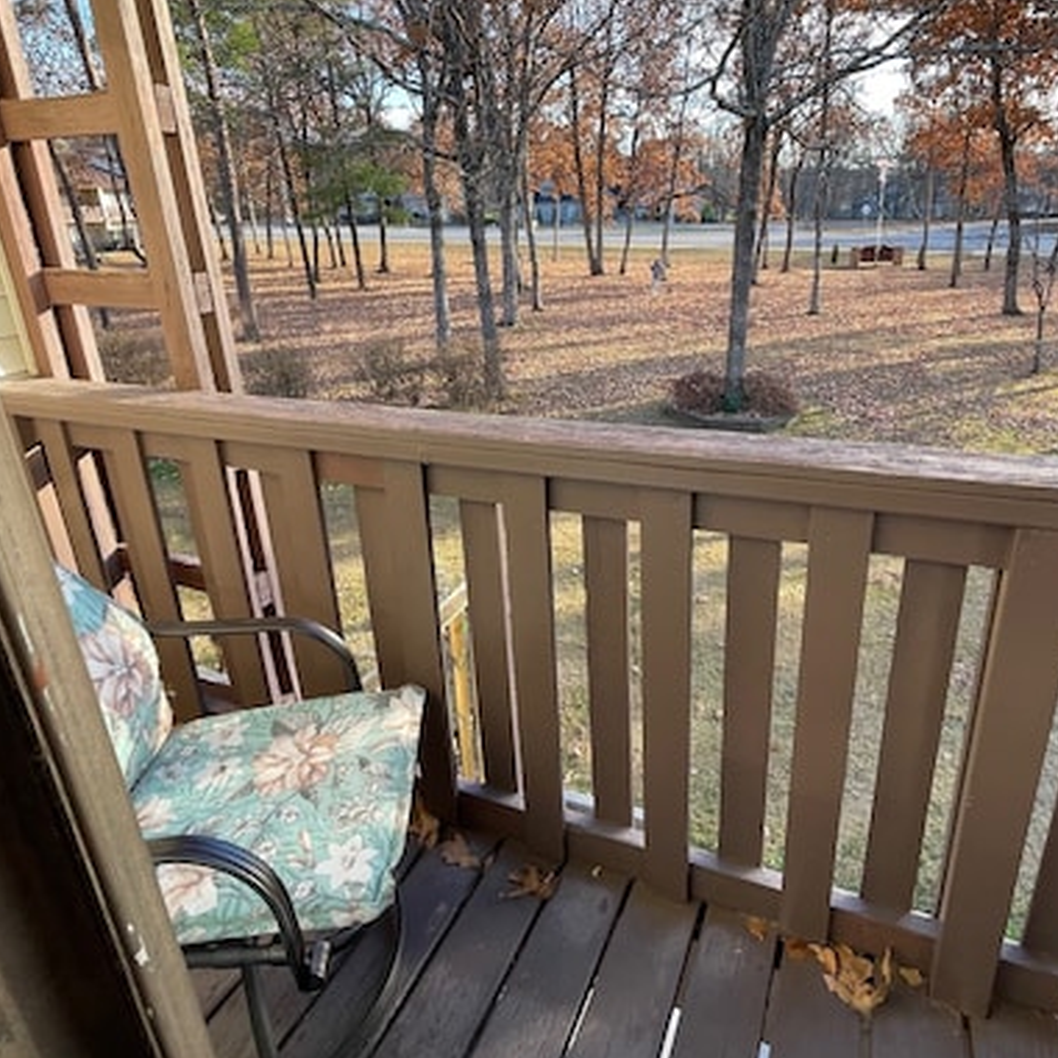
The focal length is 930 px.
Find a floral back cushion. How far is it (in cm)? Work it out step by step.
Pixel: (121, 672)
Edge pixels: (70, 569), (151, 761)
Size in pixels = √((151 − 70)² + (761 − 569)²) = 208 px
Real size ≈ 36.4 cm
Distance from the camera = focal length × real size ÷ size in pixels = 930 × 36.4 ÷ 208 = 162.8 cm
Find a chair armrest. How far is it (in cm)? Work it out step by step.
Pixel: (268, 630)
Edge pixels: (148, 622), (357, 661)
Size in pixels = √((357 − 148)² + (661 − 622)²) = 213 px
Real size ≈ 39.0 cm
Distance from the camera = focal length × real size ÷ size in pixels = 930 × 39.0 ÷ 213 = 170.3 cm
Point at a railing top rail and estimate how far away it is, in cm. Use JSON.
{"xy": [814, 469], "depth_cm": 135.1}
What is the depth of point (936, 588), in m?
1.37
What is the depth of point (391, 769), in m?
1.56
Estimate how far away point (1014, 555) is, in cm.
130.2
